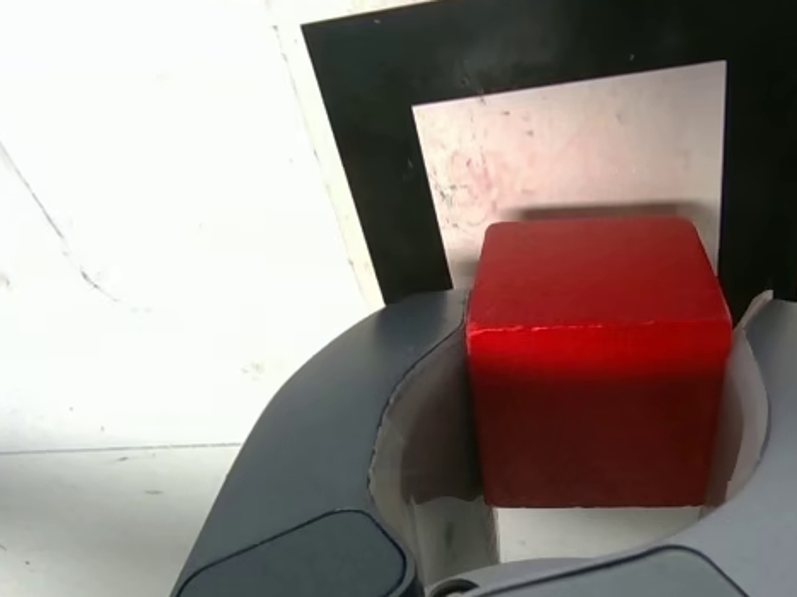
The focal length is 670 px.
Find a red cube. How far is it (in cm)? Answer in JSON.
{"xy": [599, 324], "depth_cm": 9.8}
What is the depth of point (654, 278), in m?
0.108
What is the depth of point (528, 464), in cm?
11.1
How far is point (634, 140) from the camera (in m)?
0.135
